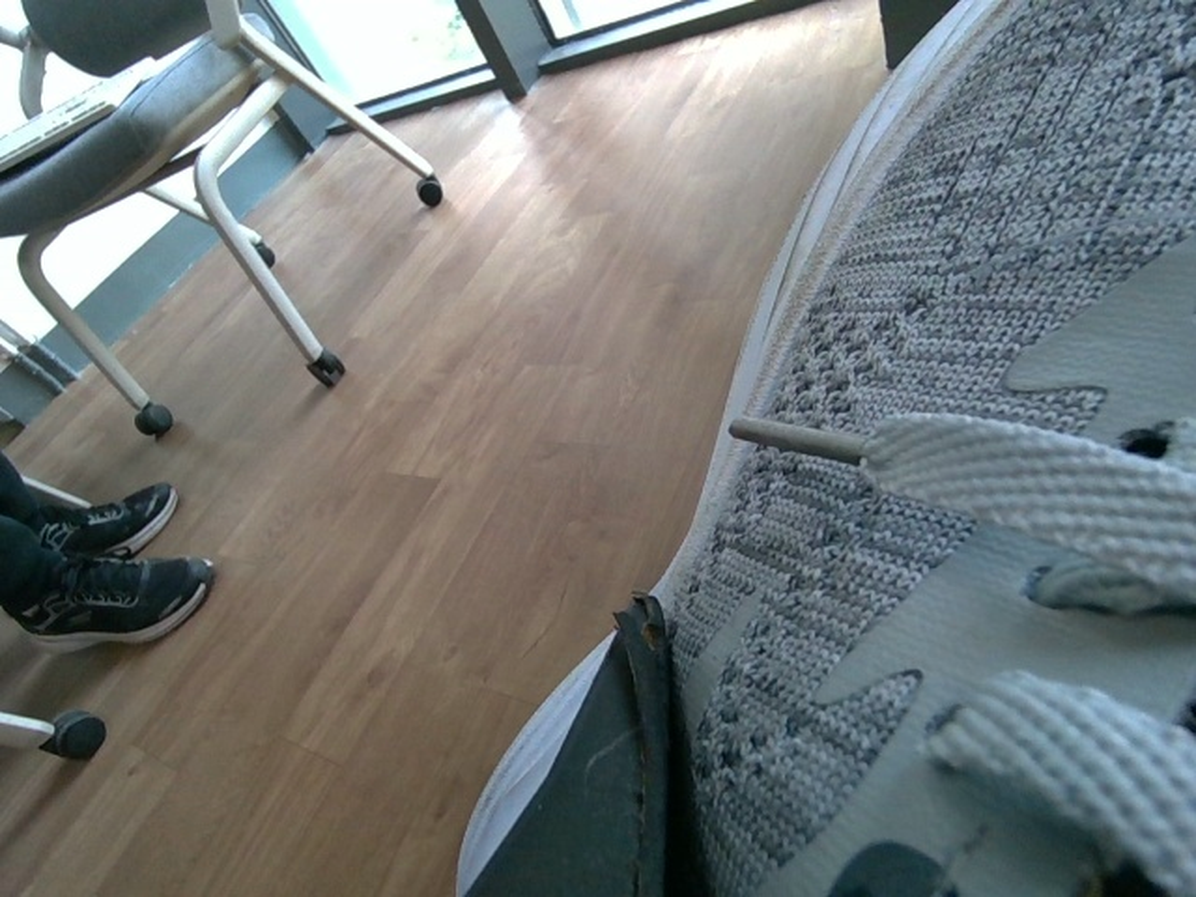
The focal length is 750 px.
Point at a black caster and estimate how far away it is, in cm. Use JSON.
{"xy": [81, 733], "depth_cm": 90.2}
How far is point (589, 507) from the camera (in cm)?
81.1
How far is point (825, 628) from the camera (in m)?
0.076
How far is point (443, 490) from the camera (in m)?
0.942
